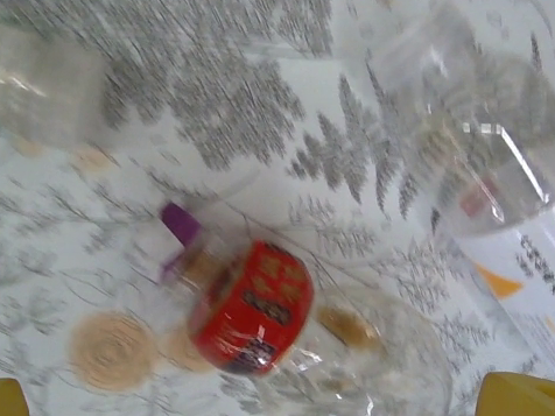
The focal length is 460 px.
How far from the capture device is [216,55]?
0.211 m

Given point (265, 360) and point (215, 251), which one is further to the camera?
point (215, 251)

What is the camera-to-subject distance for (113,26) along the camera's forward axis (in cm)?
20.1

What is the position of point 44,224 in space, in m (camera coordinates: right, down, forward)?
(-0.106, 0.007, 0.200)

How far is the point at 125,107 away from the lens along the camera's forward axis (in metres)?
0.204

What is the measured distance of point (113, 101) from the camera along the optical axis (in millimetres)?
203

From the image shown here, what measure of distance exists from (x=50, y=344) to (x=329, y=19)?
0.664 feet

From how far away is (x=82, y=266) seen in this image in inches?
8.04

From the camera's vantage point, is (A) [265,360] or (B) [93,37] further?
(B) [93,37]

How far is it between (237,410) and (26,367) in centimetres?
10.3

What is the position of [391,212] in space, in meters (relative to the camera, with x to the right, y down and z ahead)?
(0.057, 0.003, 0.234)

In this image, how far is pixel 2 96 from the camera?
0.519ft

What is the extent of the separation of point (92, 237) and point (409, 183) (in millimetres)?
157

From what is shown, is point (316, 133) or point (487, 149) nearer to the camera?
point (487, 149)

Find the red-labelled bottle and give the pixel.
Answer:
[252,304]

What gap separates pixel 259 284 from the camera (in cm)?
17.2

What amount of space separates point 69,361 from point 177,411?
2.28 inches

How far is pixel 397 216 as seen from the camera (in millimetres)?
235
